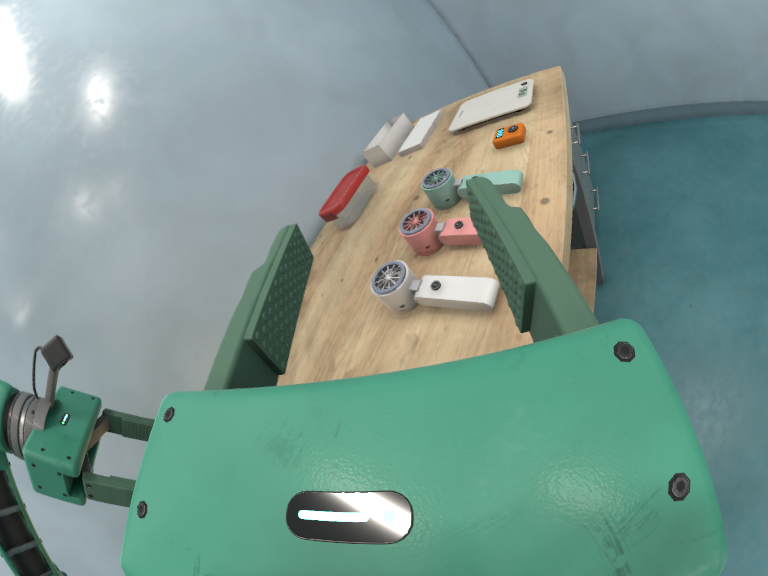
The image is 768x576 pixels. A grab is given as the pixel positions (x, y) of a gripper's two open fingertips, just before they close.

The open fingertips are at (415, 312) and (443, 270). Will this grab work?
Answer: Yes

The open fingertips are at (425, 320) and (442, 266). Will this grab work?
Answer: Yes

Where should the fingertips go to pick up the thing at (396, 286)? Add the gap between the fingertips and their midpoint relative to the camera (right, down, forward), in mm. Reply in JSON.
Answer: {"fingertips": [[426, 318], [428, 268]], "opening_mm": 80, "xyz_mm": [55, 5, 379]}

